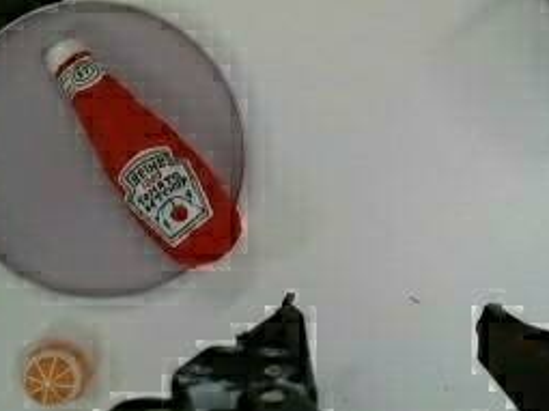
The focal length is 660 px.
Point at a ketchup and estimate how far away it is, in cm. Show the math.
Pixel: (143, 156)
Opposite edges: (110, 177), (167, 125)
Size in pixels = sqrt((167 - 110)^2 + (177 - 125)^2) = 77 px
Physical size ≈ 6.0 cm
Distance from the camera = focal length * physical size / size in pixels = 660 * 6.0 / 77 = 51.4 cm
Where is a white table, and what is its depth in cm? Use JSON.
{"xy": [403, 123], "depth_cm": 56.7}
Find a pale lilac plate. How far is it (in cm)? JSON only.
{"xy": [13, 177], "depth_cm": 54.5}
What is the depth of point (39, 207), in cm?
54.8
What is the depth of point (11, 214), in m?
0.55
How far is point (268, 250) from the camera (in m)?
0.57
